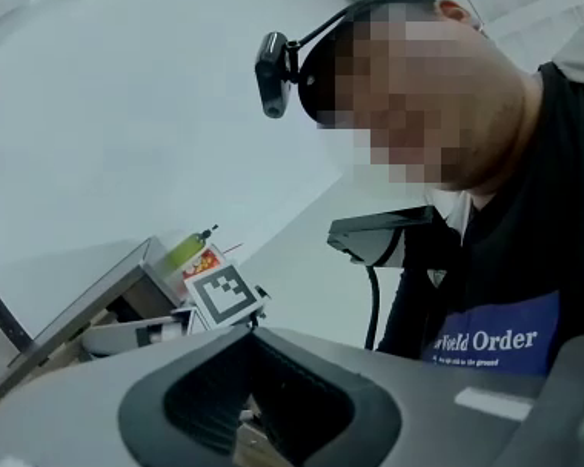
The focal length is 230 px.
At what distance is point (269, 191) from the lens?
997 mm

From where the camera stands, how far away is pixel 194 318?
0.665 feet

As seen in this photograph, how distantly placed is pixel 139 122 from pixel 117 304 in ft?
2.451

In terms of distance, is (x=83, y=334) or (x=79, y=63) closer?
(x=83, y=334)

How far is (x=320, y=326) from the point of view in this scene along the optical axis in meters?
1.272

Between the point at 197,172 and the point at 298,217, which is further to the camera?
the point at 298,217

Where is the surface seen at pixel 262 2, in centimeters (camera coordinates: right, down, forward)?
(-10.9, -127.8, 93.2)

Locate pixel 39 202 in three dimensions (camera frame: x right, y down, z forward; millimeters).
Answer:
(-880, -96, 523)

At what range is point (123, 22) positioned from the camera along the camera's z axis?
596 millimetres

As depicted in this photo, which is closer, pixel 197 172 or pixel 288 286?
pixel 197 172

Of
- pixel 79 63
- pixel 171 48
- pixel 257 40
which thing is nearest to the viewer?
pixel 79 63

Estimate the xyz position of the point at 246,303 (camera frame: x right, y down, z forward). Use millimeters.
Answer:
(-45, 73, 232)

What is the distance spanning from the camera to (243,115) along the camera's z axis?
0.920 metres

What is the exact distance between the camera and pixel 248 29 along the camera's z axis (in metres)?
0.903

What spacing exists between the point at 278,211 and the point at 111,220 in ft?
2.238

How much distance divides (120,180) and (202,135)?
36.4 cm

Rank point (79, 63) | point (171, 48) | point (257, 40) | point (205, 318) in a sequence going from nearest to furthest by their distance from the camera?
1. point (205, 318)
2. point (79, 63)
3. point (171, 48)
4. point (257, 40)

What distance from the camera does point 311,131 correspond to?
3.630 ft

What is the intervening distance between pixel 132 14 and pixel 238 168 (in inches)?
34.74

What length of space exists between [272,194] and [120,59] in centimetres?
87.8

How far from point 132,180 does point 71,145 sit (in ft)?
0.912

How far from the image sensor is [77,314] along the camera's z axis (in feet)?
0.810

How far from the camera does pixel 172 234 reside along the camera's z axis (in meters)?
0.795
